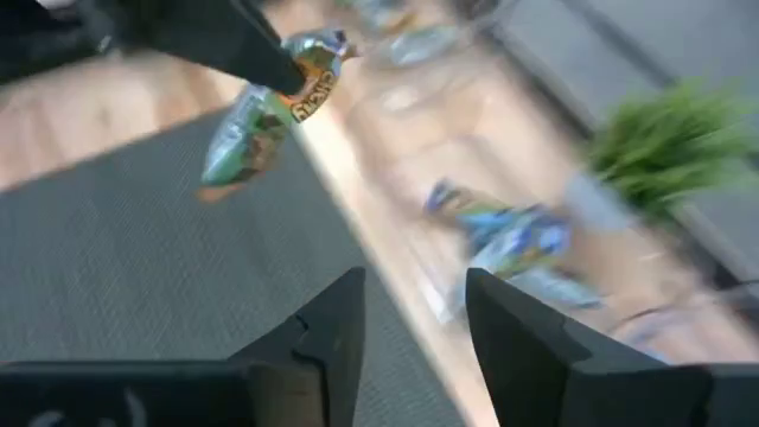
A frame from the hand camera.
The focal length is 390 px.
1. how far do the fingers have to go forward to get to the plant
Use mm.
187
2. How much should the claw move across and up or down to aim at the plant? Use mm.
right 201 and up 7
